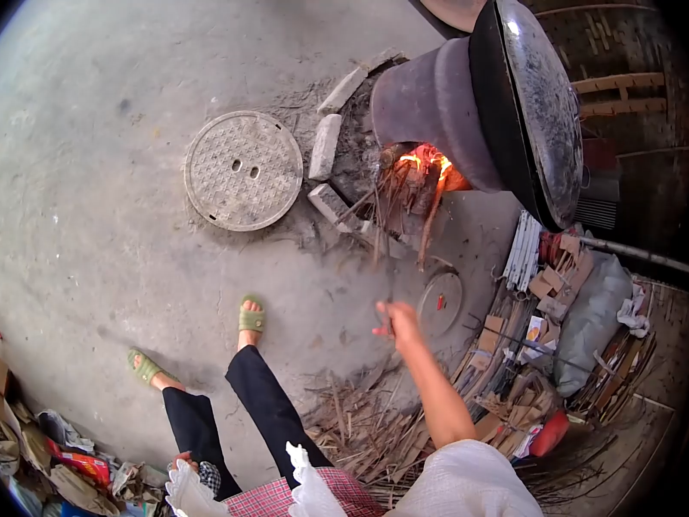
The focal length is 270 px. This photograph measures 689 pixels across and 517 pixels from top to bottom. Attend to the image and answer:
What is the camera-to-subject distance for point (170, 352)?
2.543 ft

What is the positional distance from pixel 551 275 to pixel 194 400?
7.497 ft

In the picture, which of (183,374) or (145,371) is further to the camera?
(183,374)

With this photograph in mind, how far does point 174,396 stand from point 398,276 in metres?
1.05

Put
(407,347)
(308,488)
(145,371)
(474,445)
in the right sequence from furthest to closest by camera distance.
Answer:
(145,371)
(407,347)
(474,445)
(308,488)

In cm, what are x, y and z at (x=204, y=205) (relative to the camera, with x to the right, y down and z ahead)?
(-42.4, -16.0, 71.6)

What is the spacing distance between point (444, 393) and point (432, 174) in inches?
31.88

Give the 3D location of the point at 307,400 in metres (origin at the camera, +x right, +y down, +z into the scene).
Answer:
(-0.175, 0.684, 1.141)

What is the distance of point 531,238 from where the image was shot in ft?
6.05

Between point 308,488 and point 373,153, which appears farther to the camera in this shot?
point 373,153

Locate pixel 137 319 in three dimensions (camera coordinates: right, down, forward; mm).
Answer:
(-712, 213, 696)

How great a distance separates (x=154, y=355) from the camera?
0.74 metres

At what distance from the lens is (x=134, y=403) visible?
2.326ft

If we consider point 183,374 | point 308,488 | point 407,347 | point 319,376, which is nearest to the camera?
point 308,488

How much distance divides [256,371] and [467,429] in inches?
26.24

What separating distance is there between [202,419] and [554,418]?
7.472 feet

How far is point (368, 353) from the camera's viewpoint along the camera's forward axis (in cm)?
125.3

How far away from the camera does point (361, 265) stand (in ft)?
3.63

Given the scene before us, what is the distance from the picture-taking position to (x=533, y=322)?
1.59 m

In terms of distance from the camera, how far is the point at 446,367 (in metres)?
1.81

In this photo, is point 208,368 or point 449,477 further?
point 208,368

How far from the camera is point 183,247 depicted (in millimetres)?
747

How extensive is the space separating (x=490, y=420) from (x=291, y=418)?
1.54m
